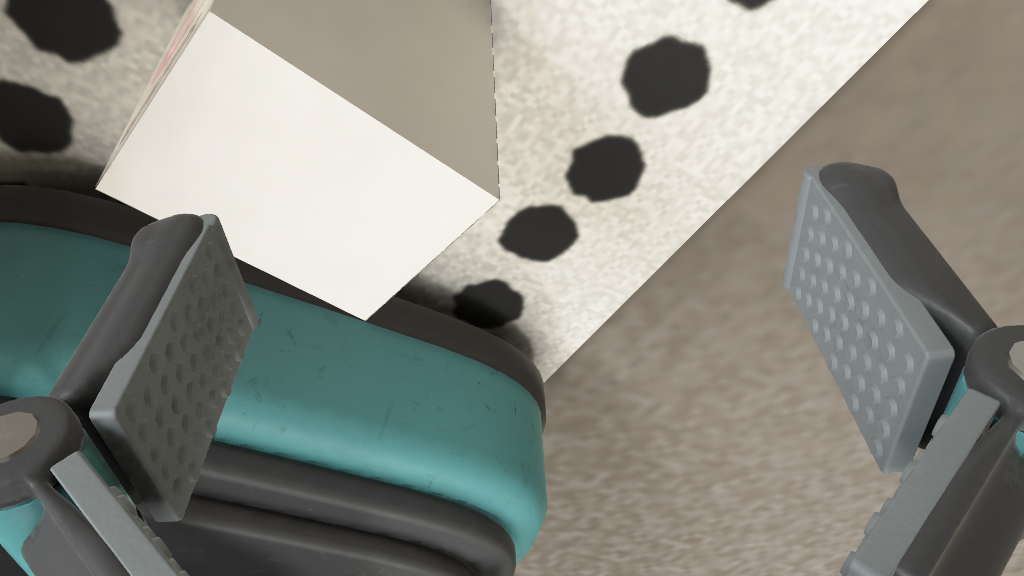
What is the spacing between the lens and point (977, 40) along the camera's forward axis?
0.41 meters

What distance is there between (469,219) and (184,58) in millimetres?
107

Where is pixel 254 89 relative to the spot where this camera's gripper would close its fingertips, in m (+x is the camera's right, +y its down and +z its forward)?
(-0.080, -0.054, 0.105)

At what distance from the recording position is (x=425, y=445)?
43.9 cm

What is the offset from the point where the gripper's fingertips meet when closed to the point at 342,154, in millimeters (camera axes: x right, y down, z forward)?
(-57, -37, 124)

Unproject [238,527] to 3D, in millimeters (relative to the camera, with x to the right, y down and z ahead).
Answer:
(-140, 122, 397)

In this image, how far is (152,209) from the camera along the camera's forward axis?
0.28m

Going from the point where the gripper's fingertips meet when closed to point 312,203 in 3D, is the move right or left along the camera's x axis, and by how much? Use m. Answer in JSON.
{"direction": "left", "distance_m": 0.071}

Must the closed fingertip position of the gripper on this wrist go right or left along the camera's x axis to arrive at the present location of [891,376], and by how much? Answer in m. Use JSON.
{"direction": "right", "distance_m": 0.050}

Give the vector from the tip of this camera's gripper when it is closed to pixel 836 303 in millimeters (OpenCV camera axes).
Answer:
(49, 10, -18)

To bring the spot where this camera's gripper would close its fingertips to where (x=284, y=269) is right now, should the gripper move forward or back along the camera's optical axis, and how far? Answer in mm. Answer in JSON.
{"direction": "forward", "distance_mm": 163}

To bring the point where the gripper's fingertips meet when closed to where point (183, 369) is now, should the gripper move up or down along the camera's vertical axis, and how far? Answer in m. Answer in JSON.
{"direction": "down", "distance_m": 0.019}

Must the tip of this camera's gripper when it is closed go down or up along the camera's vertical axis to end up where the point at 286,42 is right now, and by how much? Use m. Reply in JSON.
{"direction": "up", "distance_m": 0.068}

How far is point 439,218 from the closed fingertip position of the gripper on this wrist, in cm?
15.0

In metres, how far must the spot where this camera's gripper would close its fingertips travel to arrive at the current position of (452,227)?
0.15

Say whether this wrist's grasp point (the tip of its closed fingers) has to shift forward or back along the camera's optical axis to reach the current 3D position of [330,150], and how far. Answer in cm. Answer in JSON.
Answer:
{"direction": "forward", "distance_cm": 12.3}

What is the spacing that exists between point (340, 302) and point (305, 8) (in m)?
0.11

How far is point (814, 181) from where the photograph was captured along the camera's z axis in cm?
12.3

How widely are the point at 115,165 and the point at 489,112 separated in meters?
0.14

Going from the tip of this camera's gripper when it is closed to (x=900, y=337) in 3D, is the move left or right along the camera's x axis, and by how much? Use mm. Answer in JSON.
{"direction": "right", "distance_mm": 50}
